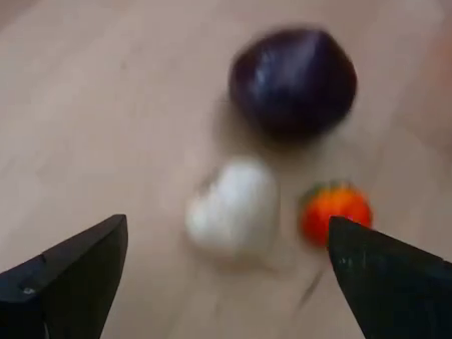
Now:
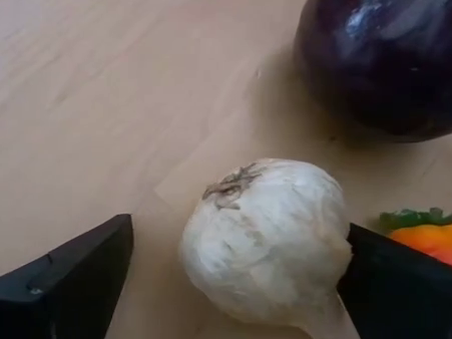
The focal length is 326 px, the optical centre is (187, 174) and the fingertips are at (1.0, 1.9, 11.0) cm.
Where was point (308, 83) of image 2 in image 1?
[240, 116]
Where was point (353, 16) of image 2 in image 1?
[257, 76]
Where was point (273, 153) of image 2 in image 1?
[227, 161]
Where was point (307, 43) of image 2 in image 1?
[233, 93]
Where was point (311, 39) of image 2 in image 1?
[235, 91]
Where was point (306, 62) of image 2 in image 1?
[236, 104]
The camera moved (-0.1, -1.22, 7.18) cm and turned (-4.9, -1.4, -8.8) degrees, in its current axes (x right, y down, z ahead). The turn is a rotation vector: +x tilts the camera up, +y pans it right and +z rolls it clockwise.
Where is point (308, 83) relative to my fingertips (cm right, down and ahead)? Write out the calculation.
Match in image 1: (240, 116)
Lens distortion: small
Without the rotation = (240, 116) rotated by (4.9, 1.4, 8.8) degrees = (260, 96)
Shift in x = 260 - 308 = -48 px
Pixels from centre = 260 - 187 = 73 px
Depth = (focal length * move right - pixels from centre * move ahead) / shift = (326 * (-0.1) - 73 * 7.18) / (-48) = (-32.6 - 524.14) / (-48) = -556.74 / (-48) = 11.6 cm
Right of the camera = (x - centre x) * depth / focal length = (308 - 187) * 11.6 / 326 = 4.3 cm
Down from the camera = (y - centre y) * depth / focal length = (83 - 174) * 11.6 / 326 = -3.2 cm
Offset = (right, down, depth) - fingertips = (4.3, -3.2, 11.6) - (1.0, 1.9, 11.0) = (3.3, -5.1, 0.6) cm
Would closing now pinch that exact spot? no
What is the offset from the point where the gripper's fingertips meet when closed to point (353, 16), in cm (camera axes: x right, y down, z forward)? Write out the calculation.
Match in image 1: (257, 76)
Lens distortion: small
Without the rotation = (257, 76) rotated by (4.9, 1.4, 8.8) degrees = (284, 57)
Shift in x = 284 - 353 = -69 px
Pixels from centre = 284 - 187 = 97 px
Depth = (focal length * move right - pixels from centre * move ahead) / shift = (326 * (-0.1) - 97 * 7.18) / (-69) = (-32.6 - 696.46) / (-69) = -729.06 / (-69) = 10.6 cm
Right of the camera = (x - centre x) * depth / focal length = (353 - 187) * 10.6 / 326 = 5.4 cm
Down from the camera = (y - centre y) * depth / focal length = (16 - 174) * 10.6 / 326 = -5.1 cm
Offset = (right, down, depth) - fingertips = (5.4, -5.1, 10.6) - (1.0, 1.9, 11.0) = (4.4, -7.0, -0.4) cm
Would closing now pinch that exact spot? no
